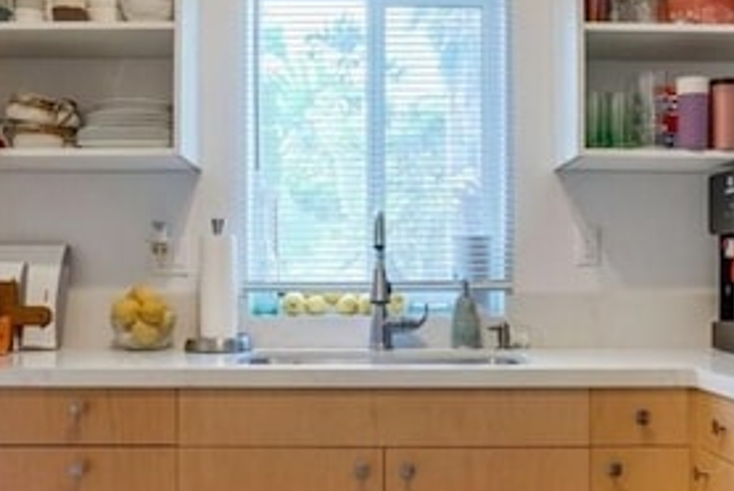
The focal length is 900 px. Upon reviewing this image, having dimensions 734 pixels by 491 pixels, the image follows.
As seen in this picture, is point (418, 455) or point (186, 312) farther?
point (186, 312)

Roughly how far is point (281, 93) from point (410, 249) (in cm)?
59

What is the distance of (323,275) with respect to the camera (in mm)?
2631

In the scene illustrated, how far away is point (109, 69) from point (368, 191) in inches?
32.6

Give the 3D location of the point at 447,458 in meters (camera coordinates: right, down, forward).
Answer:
(0.18, 0.47, 1.96)

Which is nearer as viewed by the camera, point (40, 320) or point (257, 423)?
point (257, 423)

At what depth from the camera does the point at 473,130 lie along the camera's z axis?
2.65 m

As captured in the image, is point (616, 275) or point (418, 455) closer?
point (418, 455)

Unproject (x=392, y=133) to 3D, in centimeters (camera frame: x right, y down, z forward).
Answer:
(7, -33, 265)

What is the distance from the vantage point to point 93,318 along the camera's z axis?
103 inches

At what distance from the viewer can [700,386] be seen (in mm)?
1913

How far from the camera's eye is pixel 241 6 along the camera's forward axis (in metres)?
2.64

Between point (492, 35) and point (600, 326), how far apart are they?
0.90m

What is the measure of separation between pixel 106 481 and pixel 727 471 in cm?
130

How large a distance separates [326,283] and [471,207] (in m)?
0.48

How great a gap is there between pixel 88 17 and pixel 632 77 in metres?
1.52

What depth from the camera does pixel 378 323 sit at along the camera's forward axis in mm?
2515

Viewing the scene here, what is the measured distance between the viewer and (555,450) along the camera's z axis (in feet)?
6.44

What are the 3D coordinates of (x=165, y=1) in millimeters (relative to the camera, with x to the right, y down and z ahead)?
(-535, -645, 2421)

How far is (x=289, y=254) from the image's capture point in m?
2.64

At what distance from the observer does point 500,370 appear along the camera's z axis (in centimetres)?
197
